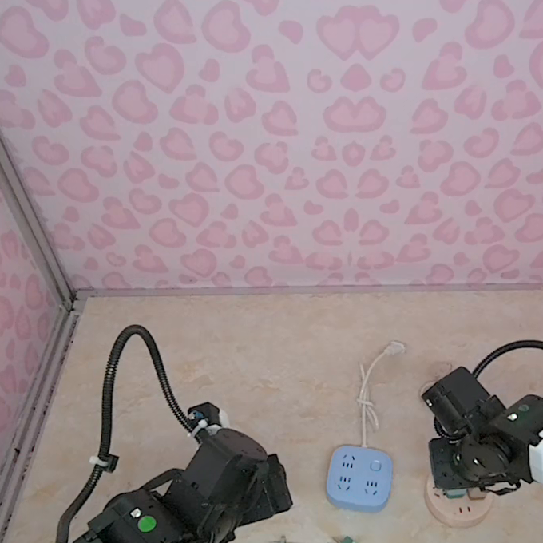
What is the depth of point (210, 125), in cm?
99.2
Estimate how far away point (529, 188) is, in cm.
109.2
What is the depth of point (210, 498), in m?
0.564
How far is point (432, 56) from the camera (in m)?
0.915
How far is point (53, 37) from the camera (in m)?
0.884
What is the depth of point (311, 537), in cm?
90.1
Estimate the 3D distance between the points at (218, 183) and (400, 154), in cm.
32.7
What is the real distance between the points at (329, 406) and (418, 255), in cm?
37.4
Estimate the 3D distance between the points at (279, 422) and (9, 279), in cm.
55.5
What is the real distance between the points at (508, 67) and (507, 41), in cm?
4.2
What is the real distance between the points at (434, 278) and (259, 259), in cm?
36.6
